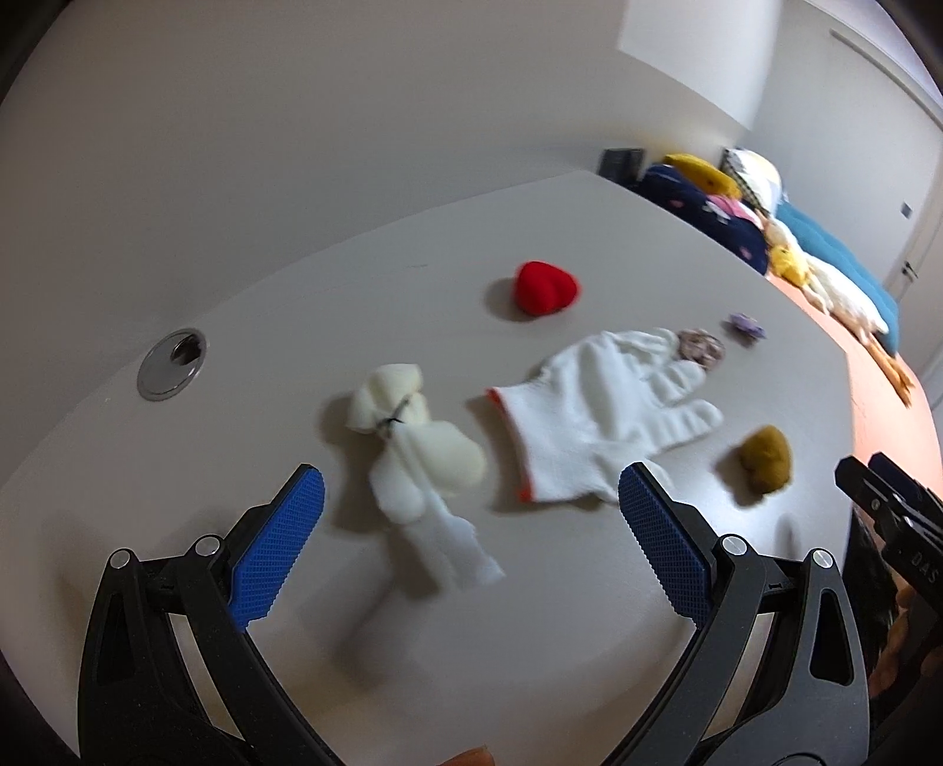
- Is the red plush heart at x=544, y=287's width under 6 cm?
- Yes
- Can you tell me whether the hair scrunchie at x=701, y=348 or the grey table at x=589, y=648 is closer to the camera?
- The grey table
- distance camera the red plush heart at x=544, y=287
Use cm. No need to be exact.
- 24 cm
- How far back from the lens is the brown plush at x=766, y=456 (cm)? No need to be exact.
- 17 cm
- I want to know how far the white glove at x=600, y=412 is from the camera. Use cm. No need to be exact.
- 20 cm
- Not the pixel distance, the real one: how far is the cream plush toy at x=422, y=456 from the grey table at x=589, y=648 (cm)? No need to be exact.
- 12 cm
